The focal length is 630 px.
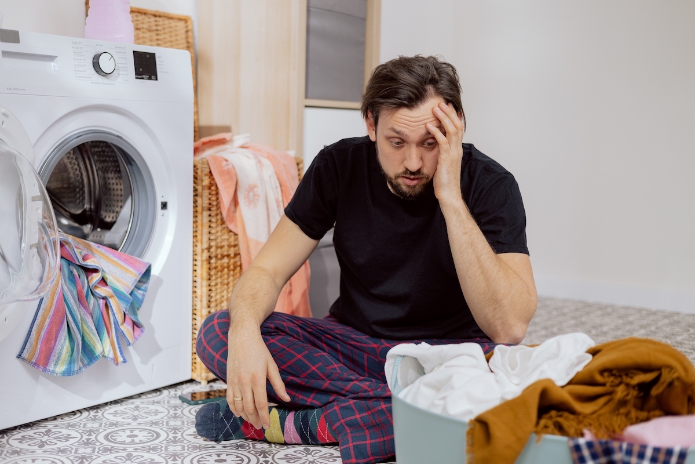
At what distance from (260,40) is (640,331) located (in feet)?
6.41

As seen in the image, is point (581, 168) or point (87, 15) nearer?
point (87, 15)

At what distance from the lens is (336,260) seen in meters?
2.17

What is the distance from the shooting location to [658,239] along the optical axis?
309cm

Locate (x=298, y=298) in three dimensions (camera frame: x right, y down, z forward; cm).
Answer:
(-15, 21, 198)

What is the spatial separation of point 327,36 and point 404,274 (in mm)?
1697

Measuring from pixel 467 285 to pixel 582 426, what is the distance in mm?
554

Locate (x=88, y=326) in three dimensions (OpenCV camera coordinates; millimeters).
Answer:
(-643, 235, 1555)

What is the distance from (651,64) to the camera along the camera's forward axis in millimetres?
3064

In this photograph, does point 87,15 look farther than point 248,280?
Yes

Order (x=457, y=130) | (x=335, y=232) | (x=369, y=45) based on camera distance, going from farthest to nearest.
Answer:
(x=369, y=45), (x=335, y=232), (x=457, y=130)

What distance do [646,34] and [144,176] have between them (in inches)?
101

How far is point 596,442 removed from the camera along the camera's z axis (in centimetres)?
68

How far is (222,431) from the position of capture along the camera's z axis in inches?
55.1

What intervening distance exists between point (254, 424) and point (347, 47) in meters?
2.17

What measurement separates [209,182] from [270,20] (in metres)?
0.96

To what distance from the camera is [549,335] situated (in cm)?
253

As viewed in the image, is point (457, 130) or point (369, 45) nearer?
point (457, 130)

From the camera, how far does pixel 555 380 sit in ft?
2.65

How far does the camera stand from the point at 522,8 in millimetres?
3467

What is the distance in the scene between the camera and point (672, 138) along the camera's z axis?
3027mm

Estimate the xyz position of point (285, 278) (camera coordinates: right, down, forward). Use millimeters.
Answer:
(-147, 110, 1475)

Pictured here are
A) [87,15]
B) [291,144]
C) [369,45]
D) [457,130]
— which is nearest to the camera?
[457,130]
